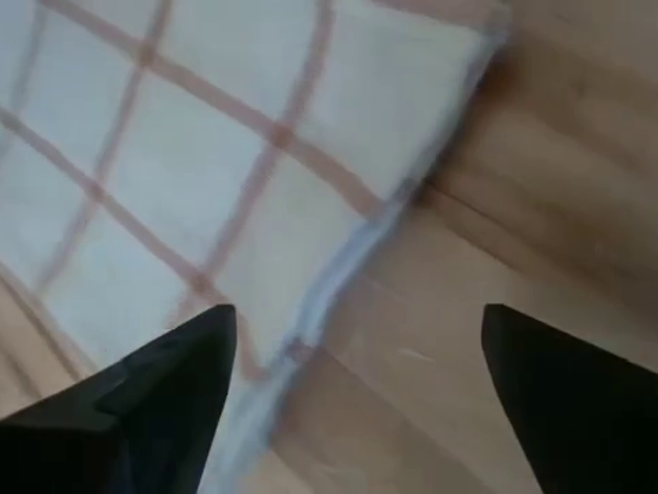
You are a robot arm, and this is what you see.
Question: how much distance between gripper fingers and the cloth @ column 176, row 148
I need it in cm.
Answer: 11.1

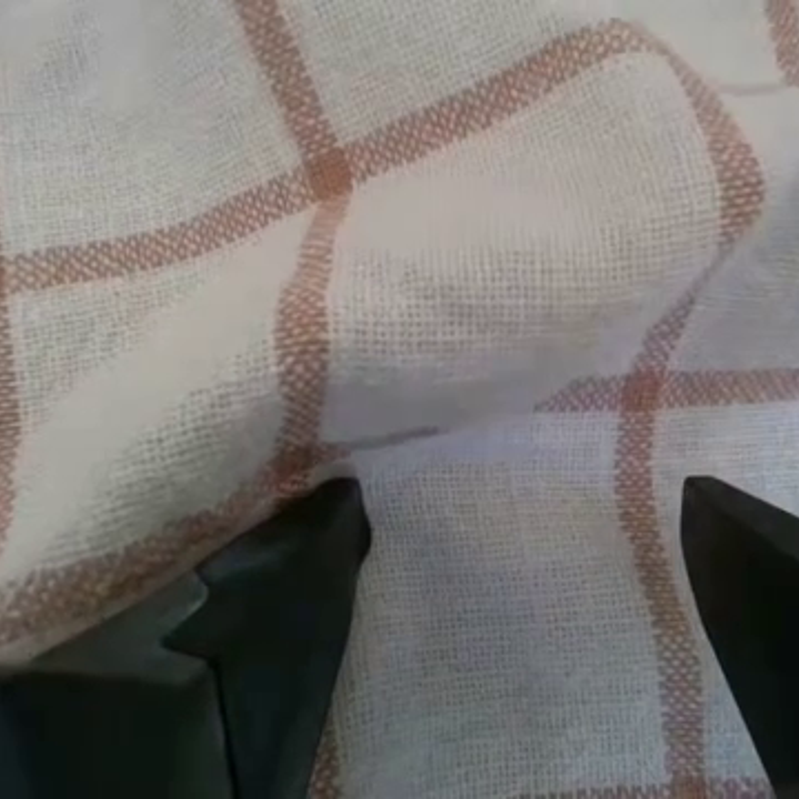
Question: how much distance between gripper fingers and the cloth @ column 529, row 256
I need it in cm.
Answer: 4.1

